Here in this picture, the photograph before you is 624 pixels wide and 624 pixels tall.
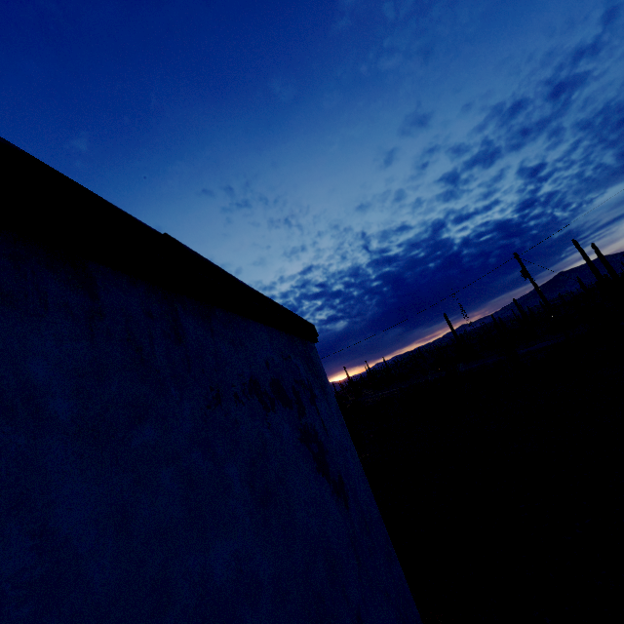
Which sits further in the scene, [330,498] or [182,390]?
[330,498]

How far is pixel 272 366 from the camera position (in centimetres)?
251

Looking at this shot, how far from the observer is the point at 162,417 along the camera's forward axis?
1.18 metres

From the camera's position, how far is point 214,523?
1.21m

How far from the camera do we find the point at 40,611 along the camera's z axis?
0.65 meters

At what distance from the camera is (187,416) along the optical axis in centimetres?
132

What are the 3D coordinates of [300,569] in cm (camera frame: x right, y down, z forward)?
(-6, 135, 164)

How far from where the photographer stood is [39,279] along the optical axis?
3.13 feet

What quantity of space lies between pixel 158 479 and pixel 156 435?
0.15 m

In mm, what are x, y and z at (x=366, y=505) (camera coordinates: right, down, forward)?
(589, 2106, 3395)

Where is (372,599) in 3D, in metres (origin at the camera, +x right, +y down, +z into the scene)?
(0.47, 2.23, 2.42)

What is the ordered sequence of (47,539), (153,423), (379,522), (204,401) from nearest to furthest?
1. (47,539)
2. (153,423)
3. (204,401)
4. (379,522)

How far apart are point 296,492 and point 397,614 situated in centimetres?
200

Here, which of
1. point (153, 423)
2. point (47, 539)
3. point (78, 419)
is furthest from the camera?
point (153, 423)

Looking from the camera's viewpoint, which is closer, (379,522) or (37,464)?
(37,464)

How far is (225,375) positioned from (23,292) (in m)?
1.01

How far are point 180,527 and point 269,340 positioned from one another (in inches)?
67.7

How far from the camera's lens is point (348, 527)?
2582mm

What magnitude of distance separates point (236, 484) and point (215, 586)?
385 mm

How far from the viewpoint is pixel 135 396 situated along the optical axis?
1.11m

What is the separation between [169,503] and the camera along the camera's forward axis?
1.05 m

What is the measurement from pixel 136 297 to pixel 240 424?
0.84 m

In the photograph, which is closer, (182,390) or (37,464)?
(37,464)
